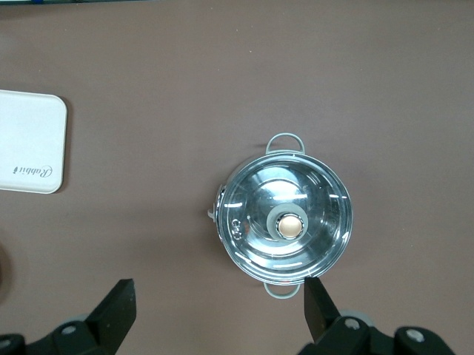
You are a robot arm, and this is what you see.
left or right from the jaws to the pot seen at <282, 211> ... right
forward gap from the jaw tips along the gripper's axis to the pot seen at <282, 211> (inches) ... 12
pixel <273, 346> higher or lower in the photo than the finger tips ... lower
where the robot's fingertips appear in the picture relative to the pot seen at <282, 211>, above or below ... below
